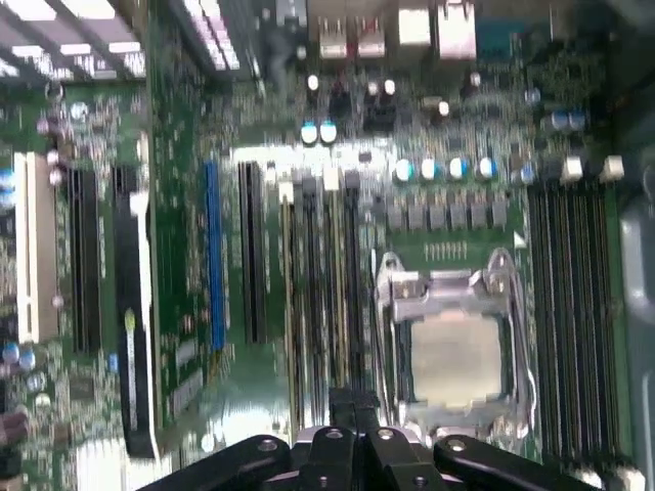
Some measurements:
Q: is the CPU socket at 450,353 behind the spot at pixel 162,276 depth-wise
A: yes
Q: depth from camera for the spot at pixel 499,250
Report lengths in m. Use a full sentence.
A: The depth of the spot at pixel 499,250 is 0.203 m.
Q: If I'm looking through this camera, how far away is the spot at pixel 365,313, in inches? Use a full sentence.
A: In camera coordinates, the spot at pixel 365,313 has a depth of 7.9 in.
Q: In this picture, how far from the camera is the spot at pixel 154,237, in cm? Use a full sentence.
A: The depth of the spot at pixel 154,237 is 13.1 cm.
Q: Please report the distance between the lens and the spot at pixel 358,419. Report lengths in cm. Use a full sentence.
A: The range from the camera to the spot at pixel 358,419 is 13.2 cm.
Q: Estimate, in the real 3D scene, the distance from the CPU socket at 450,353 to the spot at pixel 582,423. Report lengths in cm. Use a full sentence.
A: The segment joining the CPU socket at 450,353 and the spot at pixel 582,423 has a length of 7.7 cm.
